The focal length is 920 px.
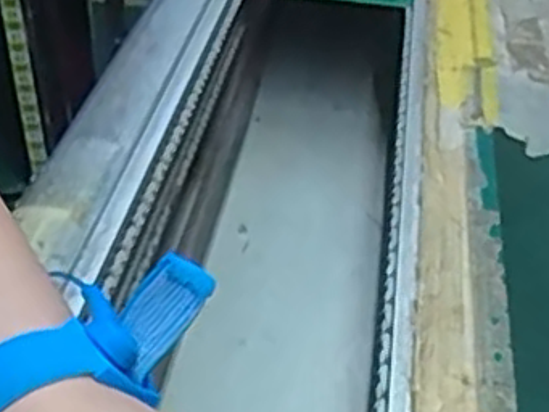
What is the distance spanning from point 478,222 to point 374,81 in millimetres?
390

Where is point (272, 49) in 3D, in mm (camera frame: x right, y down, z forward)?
(0, -137, 831)

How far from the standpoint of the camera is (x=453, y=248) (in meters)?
0.419

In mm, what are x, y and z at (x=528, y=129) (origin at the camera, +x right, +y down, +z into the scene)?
(145, -44, 518)

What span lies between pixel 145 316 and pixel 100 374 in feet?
0.076

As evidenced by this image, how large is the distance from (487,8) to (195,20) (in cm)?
21.0

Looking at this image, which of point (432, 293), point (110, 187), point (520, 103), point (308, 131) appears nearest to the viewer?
point (432, 293)

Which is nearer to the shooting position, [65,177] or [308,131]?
[65,177]

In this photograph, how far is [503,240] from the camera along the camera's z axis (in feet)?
1.387

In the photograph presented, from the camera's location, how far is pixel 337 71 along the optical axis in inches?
32.59

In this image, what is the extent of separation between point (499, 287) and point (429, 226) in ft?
0.191

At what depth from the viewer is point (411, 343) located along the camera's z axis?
0.368 meters

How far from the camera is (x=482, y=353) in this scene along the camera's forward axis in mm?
357

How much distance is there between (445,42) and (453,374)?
1.049 ft

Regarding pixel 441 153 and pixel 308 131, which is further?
pixel 308 131

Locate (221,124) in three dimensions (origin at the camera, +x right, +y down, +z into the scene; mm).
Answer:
(-36, -57, 676)

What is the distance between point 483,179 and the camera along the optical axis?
46.7 cm

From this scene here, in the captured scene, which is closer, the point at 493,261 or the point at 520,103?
the point at 493,261

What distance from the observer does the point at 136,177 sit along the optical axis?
18.41 inches

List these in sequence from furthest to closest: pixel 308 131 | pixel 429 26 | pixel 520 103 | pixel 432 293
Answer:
pixel 308 131 → pixel 429 26 → pixel 520 103 → pixel 432 293

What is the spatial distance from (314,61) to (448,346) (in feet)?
1.674

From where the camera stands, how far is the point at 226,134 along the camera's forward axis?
26.44 inches

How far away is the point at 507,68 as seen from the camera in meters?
0.591
